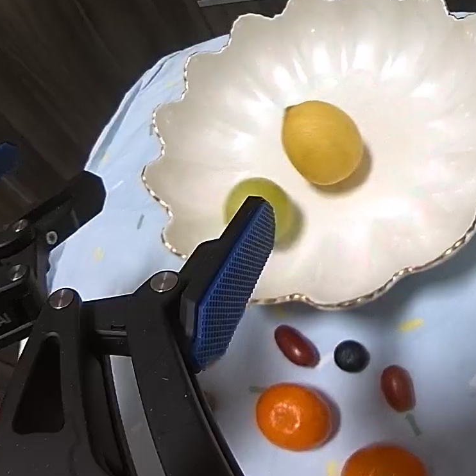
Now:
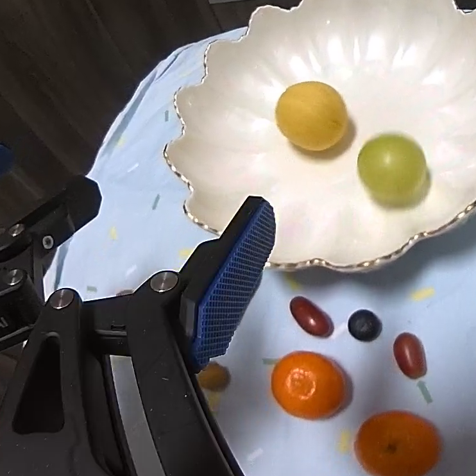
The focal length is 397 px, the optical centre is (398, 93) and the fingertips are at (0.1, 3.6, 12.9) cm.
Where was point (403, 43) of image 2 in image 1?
[392, 51]
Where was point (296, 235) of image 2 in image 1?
[277, 266]
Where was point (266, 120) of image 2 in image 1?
[249, 135]
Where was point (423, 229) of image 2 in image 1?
[409, 264]
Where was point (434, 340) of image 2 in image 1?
[424, 371]
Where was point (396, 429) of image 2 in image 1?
[381, 466]
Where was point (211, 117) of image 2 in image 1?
[191, 134]
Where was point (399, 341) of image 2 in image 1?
[387, 374]
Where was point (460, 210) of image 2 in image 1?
[448, 246]
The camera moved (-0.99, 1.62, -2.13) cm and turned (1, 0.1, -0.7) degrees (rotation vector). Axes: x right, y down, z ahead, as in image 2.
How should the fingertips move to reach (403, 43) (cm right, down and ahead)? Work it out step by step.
Match in image 1: (392, 51)
Lens distortion: small
With the camera's turn undone = (392, 51) rotated by (-1, -0.1, 0.7) degrees = (392, 58)
Shift in y = 58 - 43 = 15 px
Pixels from centre = 58 - 93 = -35 px
Depth = (focal length * move down - pixels from centre * move ahead) / shift = (397 * 1.62 - (-35) * (-2.13)) / 15 = (643.14 - 74.55) / 15 = 568.59 / 15 = 37.9 cm
Right of the camera = (x - centre x) * depth / focal length = (403 - 398) * 37.9 / 397 = 0.5 cm
Down from the camera = (y - centre y) * depth / focal length = (43 - 93) * 37.9 / 397 = -4.8 cm
Offset = (right, down, depth) - fingertips = (0.5, -4.8, 37.9) - (0.1, 3.6, 12.9) = (0.4, -8.4, 25.0) cm
Between the fingers? no
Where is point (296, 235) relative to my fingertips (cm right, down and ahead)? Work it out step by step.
Match in image 1: (277, 266)
Lens distortion: too large to triangulate
Depth: about 26.8 cm
Right of the camera: about -7.4 cm
Down from the camera: about 10.3 cm
Offset = (right, down, depth) - fingertips = (-7.4, 10.3, 26.8) - (0.1, 3.6, 12.9) = (-7.5, 6.7, 13.9) cm
Between the fingers? no
